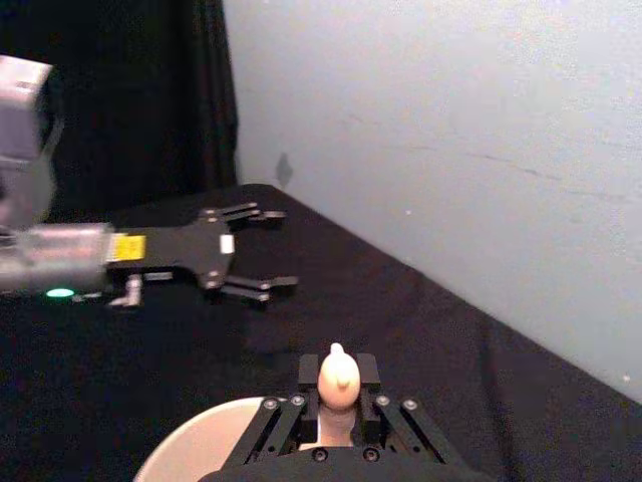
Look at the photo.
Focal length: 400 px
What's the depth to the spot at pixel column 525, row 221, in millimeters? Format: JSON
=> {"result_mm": 405}
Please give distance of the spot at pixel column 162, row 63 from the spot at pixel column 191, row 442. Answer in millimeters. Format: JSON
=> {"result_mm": 792}
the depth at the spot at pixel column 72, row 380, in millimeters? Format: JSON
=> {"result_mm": 365}
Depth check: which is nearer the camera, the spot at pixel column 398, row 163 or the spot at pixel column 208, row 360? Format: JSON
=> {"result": "spot at pixel column 208, row 360"}
